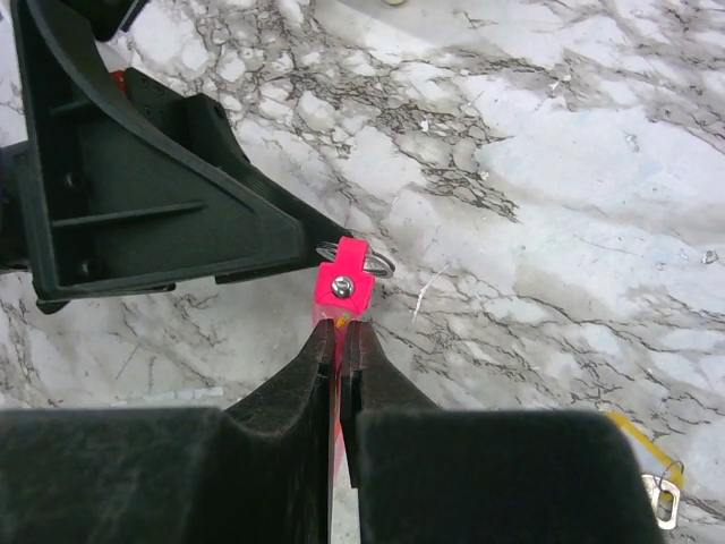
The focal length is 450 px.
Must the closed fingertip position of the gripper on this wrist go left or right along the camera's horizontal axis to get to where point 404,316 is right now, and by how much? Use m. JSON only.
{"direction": "right", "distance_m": 0.032}

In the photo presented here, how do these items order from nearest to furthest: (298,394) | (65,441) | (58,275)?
(65,441) → (298,394) → (58,275)

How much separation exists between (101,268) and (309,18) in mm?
289

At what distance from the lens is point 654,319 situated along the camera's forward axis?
0.239 metres

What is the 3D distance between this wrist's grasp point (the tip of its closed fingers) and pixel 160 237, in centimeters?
7.0

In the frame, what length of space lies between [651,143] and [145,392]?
364 millimetres

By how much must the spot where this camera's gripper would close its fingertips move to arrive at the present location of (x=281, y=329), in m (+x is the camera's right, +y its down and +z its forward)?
(-0.048, 0.018, 0.145)

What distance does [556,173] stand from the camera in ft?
0.894

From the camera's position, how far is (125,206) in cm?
15.2

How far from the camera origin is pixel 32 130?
5.55 inches

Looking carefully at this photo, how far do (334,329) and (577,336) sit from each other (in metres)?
0.171

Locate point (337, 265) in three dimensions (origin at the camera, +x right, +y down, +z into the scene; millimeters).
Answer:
(-9, -3, 147)

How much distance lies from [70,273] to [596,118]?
0.290 meters

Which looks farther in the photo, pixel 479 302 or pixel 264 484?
pixel 479 302

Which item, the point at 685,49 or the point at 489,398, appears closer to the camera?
the point at 489,398

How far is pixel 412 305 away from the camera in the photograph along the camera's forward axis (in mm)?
275

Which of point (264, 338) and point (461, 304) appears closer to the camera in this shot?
point (461, 304)

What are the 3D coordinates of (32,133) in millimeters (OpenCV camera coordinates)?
(-106, -45, 141)

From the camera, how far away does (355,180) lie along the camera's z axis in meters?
0.307

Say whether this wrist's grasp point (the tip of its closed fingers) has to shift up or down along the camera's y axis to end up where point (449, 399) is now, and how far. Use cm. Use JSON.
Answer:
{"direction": "down", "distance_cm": 5.4}

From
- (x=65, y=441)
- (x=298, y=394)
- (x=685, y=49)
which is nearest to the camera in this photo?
(x=65, y=441)

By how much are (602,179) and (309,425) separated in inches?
10.24

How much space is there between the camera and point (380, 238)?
29.2 centimetres

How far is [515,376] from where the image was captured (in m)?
0.250

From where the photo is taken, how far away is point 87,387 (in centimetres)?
32.2

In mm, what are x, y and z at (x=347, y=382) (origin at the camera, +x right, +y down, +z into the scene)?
(-4, 23, 93)

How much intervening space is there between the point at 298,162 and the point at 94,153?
0.179 metres
